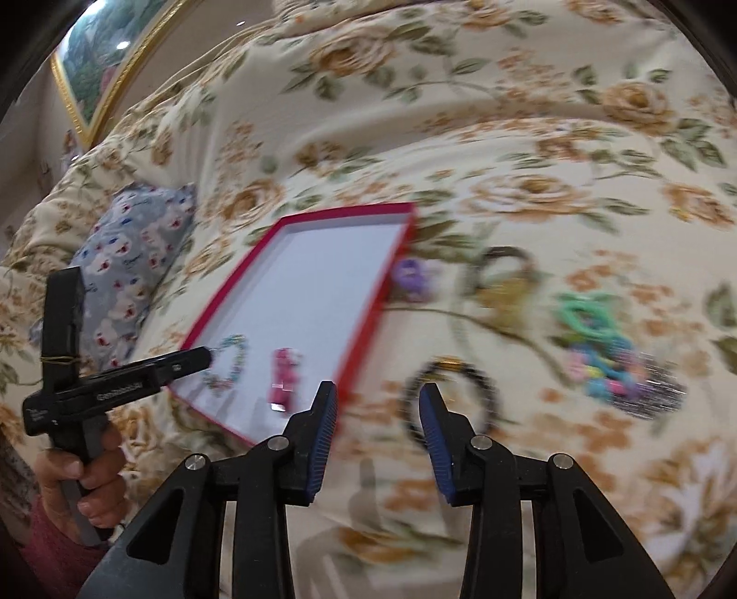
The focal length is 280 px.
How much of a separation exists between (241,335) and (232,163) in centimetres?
48.1

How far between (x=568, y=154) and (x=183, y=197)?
89.0 cm

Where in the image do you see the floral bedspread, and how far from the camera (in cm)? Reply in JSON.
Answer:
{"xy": [552, 152], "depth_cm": 31.4}

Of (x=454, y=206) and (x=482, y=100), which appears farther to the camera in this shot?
(x=482, y=100)

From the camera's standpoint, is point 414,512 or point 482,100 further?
point 482,100

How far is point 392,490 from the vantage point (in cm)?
14.0

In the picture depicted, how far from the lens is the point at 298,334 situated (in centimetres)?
26.3

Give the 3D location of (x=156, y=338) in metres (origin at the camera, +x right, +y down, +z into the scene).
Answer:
(-0.420, 0.044, 0.427)

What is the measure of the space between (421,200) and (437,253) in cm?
11.1

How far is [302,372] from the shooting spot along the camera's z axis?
230mm

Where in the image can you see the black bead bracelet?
(449, 398)

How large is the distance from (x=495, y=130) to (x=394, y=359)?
443 millimetres

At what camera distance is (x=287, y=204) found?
1.671ft

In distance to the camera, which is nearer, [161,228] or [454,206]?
[454,206]

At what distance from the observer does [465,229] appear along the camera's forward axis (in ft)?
0.915

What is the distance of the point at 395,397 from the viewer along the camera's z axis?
0.187 meters

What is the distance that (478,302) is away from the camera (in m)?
0.215

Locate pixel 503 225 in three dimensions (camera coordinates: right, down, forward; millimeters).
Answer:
(132, -92, 258)

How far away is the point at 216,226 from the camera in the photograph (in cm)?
58.4
